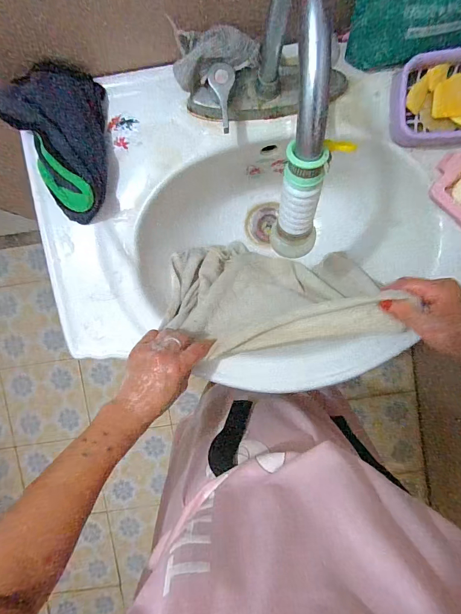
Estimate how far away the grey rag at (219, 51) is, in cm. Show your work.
Endpoints: (174, 63), (257, 63)
True size ≈ 8.8 cm
Apparent size = 257 − 174 = 83 px
Focal length ≈ 340 px
Distance = focal length × true size ÷ apparent size = 340 × 8.8 ÷ 83 = 36.0 cm
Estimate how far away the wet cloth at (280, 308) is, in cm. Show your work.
Endpoints: (162, 322), (407, 297)
True size ≈ 33.0 cm
Apparent size = √((407 − 162)² + (322 − 297)²) = 246 px
Distance = focal length × true size ÷ apparent size = 340 × 33.0 ÷ 246 = 45.6 cm
